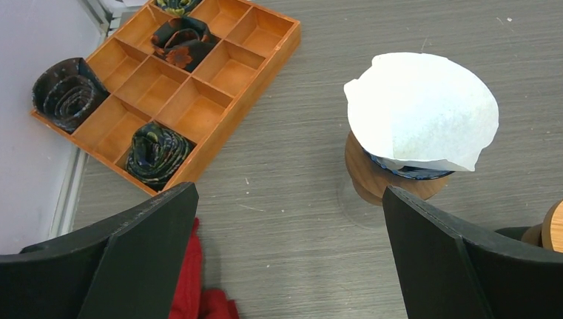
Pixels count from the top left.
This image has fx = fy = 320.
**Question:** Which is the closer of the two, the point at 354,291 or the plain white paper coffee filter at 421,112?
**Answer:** the plain white paper coffee filter at 421,112

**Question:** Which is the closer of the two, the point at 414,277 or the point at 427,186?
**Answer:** the point at 414,277

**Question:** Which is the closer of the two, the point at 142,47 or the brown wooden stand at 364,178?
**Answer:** the brown wooden stand at 364,178

